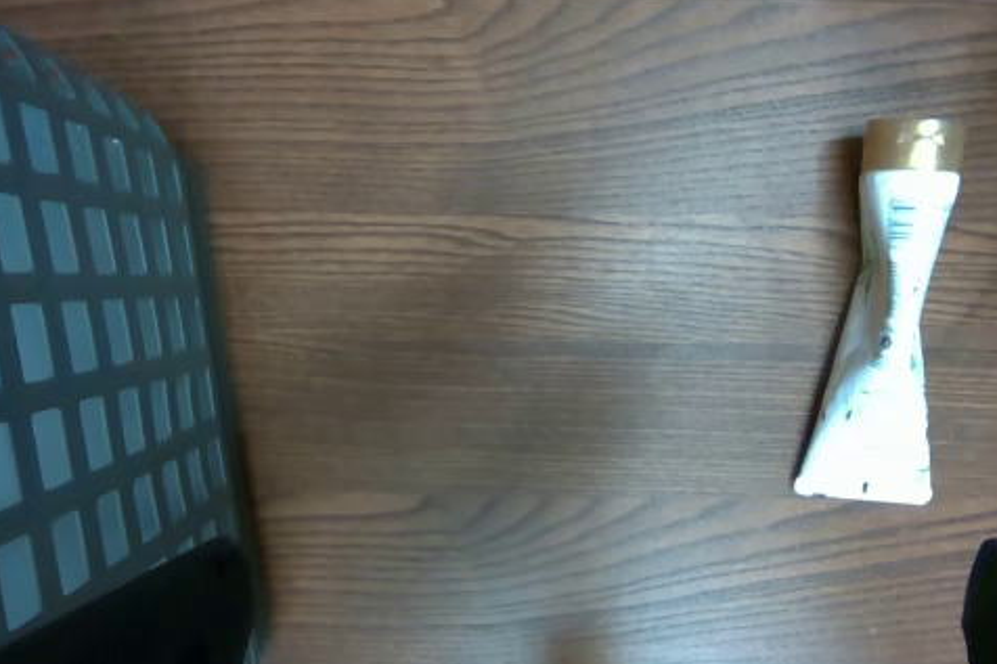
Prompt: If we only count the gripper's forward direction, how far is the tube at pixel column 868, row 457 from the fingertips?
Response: 23.7 cm more.

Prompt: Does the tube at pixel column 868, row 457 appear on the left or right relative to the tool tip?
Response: Right, as far as I can tell.

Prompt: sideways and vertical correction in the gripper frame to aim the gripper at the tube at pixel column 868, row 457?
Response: Move the gripper 14.9 cm right and 15.2 cm down.

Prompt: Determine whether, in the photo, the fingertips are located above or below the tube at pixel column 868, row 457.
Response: The fingertips appear below the tube at pixel column 868, row 457 in the photo.

